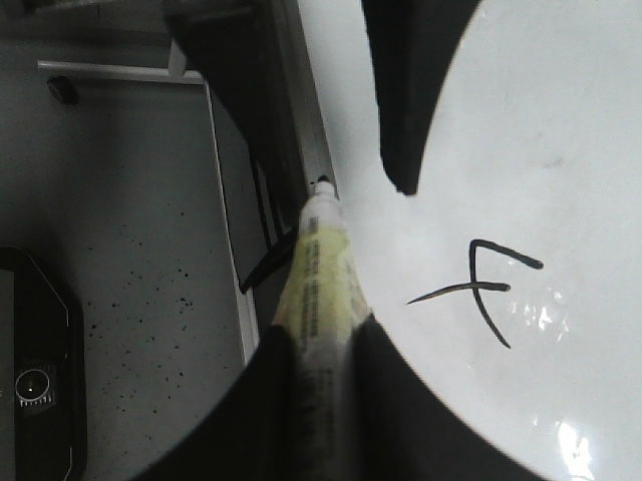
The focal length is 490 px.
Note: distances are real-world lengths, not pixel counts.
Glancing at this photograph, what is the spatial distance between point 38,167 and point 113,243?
22.7 centimetres

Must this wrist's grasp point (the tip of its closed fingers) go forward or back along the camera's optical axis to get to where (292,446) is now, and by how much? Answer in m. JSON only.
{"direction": "back", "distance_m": 0.031}

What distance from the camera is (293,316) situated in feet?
0.375

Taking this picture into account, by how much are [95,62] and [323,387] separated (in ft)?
4.072

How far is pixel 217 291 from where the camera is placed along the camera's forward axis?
110.1 centimetres

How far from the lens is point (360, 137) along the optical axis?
0.315 metres

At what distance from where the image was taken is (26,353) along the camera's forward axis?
777mm

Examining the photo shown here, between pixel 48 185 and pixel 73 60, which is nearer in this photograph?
pixel 48 185

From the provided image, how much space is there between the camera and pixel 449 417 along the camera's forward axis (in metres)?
0.076

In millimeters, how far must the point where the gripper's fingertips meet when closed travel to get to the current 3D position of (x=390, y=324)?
174

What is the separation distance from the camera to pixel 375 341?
0.338 ft

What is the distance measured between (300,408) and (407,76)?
94 millimetres

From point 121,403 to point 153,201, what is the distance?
43.0cm

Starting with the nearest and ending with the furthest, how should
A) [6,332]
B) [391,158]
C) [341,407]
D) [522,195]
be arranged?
[341,407] → [391,158] → [522,195] → [6,332]

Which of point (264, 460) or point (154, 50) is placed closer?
point (264, 460)

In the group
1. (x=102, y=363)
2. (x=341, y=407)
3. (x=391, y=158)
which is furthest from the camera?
(x=102, y=363)

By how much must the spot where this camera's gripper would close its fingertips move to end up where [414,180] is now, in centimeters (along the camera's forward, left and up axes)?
(4.5, -2.9, 4.8)

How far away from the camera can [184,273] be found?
3.571 ft

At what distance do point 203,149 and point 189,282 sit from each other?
12.96 inches

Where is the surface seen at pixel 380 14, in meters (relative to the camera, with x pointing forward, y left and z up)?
(0.146, -0.016, 0.064)

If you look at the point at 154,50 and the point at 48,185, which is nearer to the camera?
the point at 48,185

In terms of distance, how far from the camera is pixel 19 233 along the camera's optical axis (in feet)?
3.294

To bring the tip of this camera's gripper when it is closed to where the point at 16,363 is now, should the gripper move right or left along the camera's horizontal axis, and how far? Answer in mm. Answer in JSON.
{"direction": "left", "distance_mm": 467}

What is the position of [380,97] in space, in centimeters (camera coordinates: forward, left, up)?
(16.2, -1.8, 4.4)

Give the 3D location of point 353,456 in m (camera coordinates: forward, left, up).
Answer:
(0.083, -0.005, -0.038)

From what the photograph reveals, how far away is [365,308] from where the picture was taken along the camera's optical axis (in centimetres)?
12.4

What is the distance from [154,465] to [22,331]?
2.830 ft
